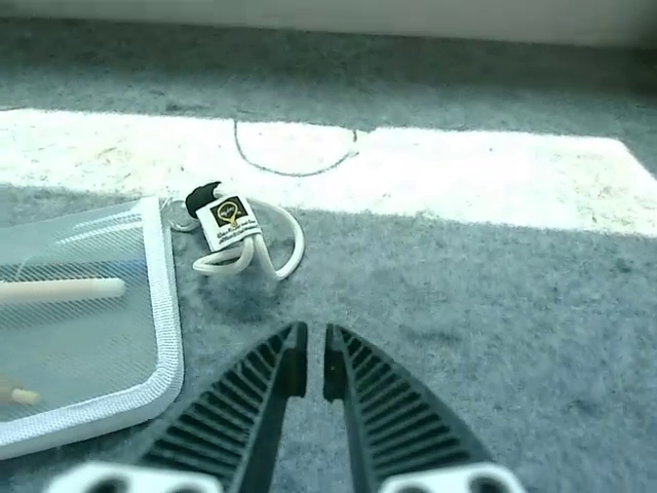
What distance is the spot at pixel x=401, y=194 from the camera at? Give it in centimeters. Use a full sentence.
The camera is separated from the spot at pixel x=401, y=194 by 32.7 cm.
i need the depth for the spot at pixel x=34, y=247
Give it in centimeters. Use a full sentence.
The z-distance from the camera to the spot at pixel x=34, y=247 is 28.4 cm.
What's the distance to the spot at pixel x=219, y=444 from the camera position? Give it in centimeters. Use a full sentence.
From the lens, the spot at pixel x=219, y=444 is about 8.2 cm away.
